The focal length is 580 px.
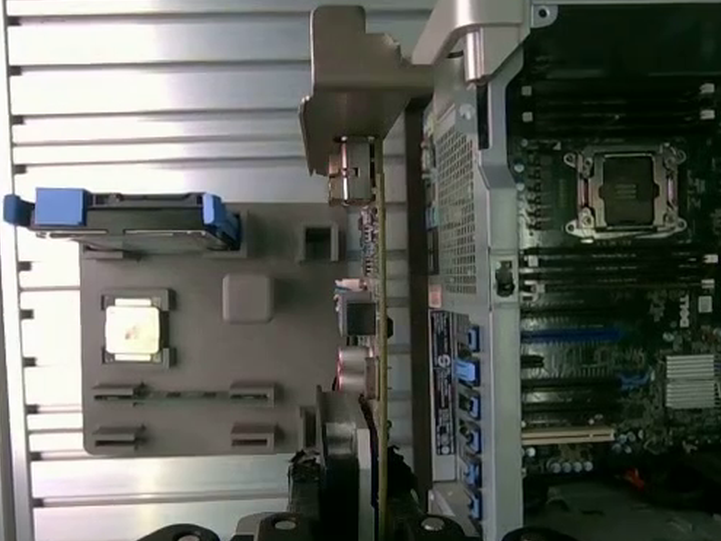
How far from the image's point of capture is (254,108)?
0.480 m

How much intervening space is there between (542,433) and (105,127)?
1.439 feet

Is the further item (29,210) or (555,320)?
(555,320)

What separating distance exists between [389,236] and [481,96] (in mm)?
170

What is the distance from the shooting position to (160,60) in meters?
0.475

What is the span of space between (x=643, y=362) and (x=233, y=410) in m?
0.343

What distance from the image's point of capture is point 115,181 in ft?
1.540

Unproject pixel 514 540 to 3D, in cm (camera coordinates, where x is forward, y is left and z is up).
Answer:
(10.0, -2.7, -4.8)

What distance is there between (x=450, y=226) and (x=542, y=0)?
14.3 cm

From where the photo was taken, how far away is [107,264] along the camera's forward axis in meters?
0.456

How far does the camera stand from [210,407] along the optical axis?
1.512ft

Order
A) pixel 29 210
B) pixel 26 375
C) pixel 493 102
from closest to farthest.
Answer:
pixel 29 210, pixel 493 102, pixel 26 375

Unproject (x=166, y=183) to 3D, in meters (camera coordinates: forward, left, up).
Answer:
(0.473, 0.161, 0.073)

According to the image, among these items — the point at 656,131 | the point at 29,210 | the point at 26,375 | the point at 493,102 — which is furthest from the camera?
the point at 656,131

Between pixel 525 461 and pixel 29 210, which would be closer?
pixel 29 210

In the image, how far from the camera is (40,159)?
0.465 metres

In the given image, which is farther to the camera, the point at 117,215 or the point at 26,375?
the point at 26,375

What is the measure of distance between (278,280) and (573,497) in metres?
0.288

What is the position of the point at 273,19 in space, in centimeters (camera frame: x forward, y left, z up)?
(48.2, 7.3, 20.7)

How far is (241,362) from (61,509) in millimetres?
201

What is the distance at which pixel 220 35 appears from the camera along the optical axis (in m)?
0.479

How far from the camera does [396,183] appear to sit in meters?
0.488

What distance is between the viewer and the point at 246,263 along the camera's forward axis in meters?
0.470
